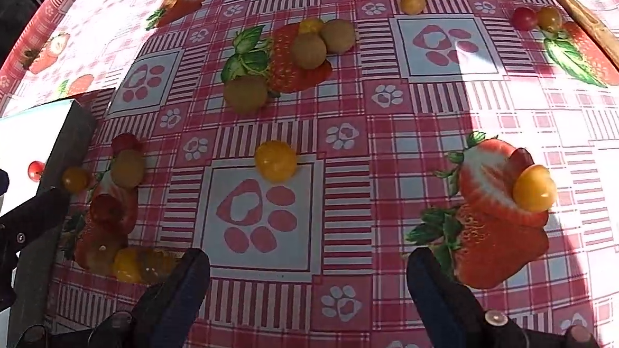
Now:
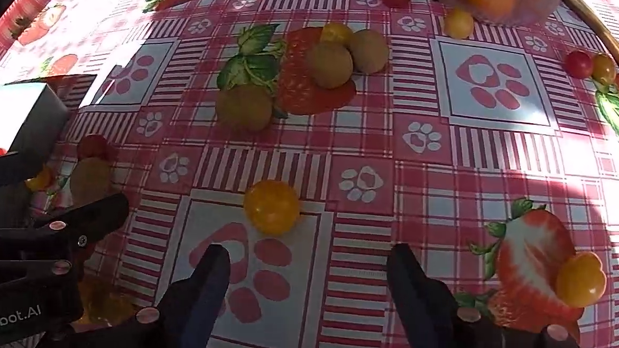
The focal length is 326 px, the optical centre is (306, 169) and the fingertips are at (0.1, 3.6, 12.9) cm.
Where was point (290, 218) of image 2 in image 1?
[290, 168]
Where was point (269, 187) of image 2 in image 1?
[272, 147]
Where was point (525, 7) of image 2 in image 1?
out of view
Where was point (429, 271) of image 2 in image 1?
[402, 193]
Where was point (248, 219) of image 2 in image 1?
[259, 174]
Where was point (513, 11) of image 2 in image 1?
out of view
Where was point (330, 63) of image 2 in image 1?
[308, 50]
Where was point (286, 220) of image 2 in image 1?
[288, 170]
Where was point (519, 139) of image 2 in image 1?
[470, 86]
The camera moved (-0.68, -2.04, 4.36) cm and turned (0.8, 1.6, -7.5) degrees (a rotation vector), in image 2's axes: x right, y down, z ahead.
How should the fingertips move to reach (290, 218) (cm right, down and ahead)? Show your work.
In image 1: (290, 168)
Lens distortion: small
With the camera's turn undone = (290, 168) rotated by (-0.8, -1.6, 7.5) degrees = (281, 170)
Parallax in y = 170 - 218 = -48 px
Pixels from centre = 170 - 169 = 1 px
Depth = (focal length * move down - pixels from centre * move ahead) / parallax = (326 * (-2.04) - 1 * 4.36) / (-48) = (-665.04 - 4.36) / (-48) = -669.4 / (-48) = 13.9 cm
Right of the camera = (x - centre x) * depth / focal length = (290 - 306) * 13.9 / 326 = -0.7 cm
Down from the camera = (y - centre y) * depth / focal length = (218 - 169) * 13.9 / 326 = 2.1 cm
From the fingertips = (right, down, depth) - fingertips = (-0.7, 2.1, 13.9) - (0.1, 3.6, 12.9) = (-0.8, -1.5, 1.0) cm
Would closing now pinch that exact spot? maybe
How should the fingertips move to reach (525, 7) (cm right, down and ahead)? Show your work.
In image 1: out of view, so can't triangulate
Depth ≈ 15.1 cm
Right of the camera ≈ 13.7 cm
Down from the camera ≈ -10.1 cm
From the fingertips = (right, down, depth) - fingertips = (13.7, -10.1, 15.1) - (0.1, 3.6, 12.9) = (13.6, -13.7, 2.2) cm
Would closing now pinch that exact spot? no
